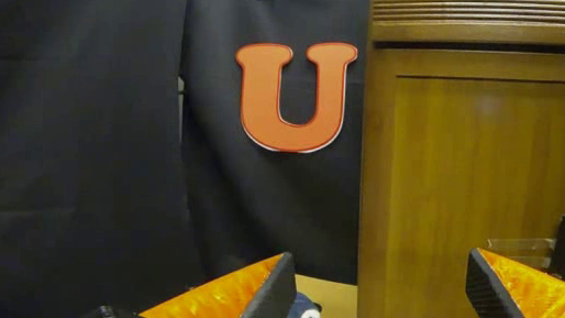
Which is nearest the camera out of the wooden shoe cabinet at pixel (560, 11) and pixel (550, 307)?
pixel (550, 307)

